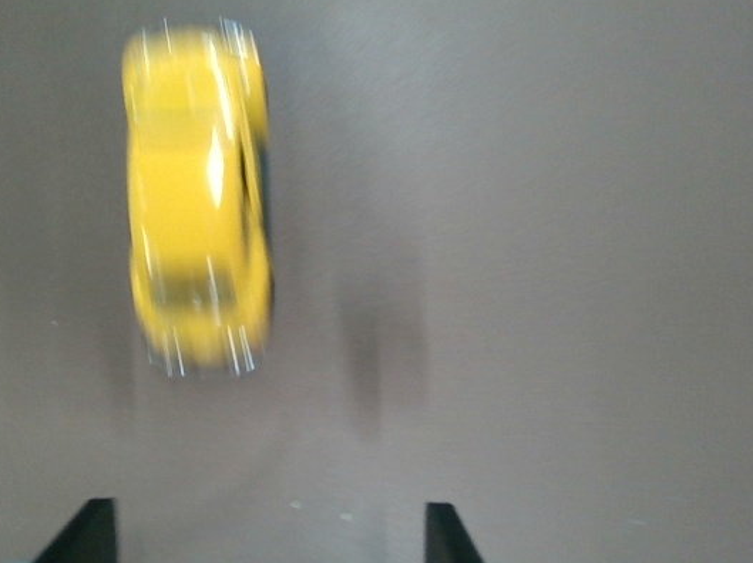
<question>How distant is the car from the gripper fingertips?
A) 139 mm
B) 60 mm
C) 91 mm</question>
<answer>C</answer>
